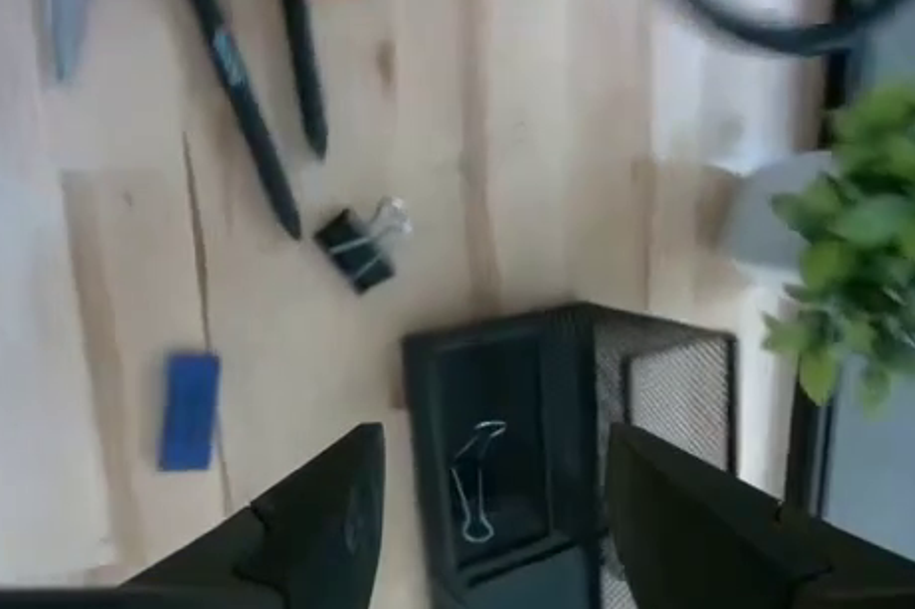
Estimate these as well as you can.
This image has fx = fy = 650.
Seen from the gripper's frame, the fingertips reach the black binder clip near (x=355, y=245) by moving 5.0 cm left, 0.0 cm up and 17.6 cm forward.
To center on the blue eraser near (x=187, y=408), the arm must translate left.
From the lens, the blue eraser near (x=187, y=408) is about 26.1 cm away.
